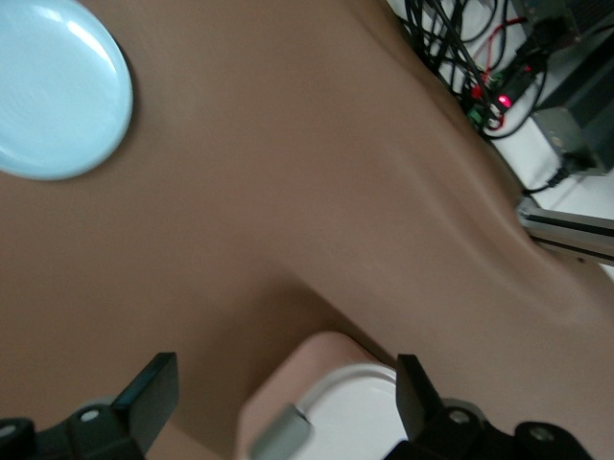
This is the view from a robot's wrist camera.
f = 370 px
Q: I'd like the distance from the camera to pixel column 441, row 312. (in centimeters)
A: 53.5 cm, roughly.
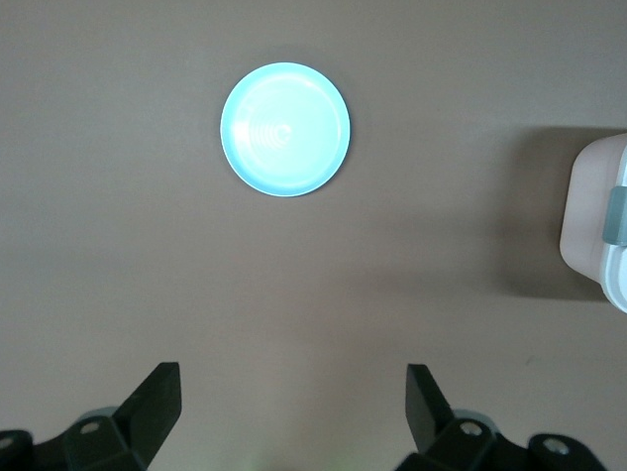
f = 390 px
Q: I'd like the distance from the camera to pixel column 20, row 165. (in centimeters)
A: 59.1 cm, roughly.
